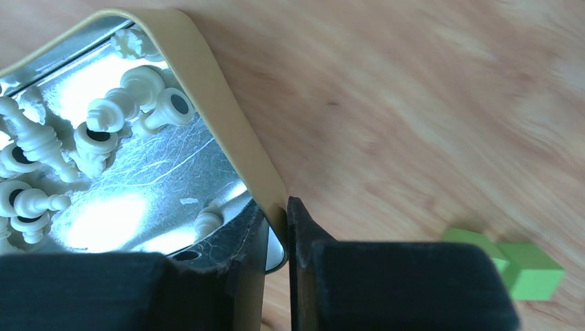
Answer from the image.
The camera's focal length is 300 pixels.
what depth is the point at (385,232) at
The camera is 18.5cm from the point at (385,232).

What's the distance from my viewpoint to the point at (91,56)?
The camera is 13.1cm from the point at (91,56).

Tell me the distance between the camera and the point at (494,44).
Maybe 14.0cm.

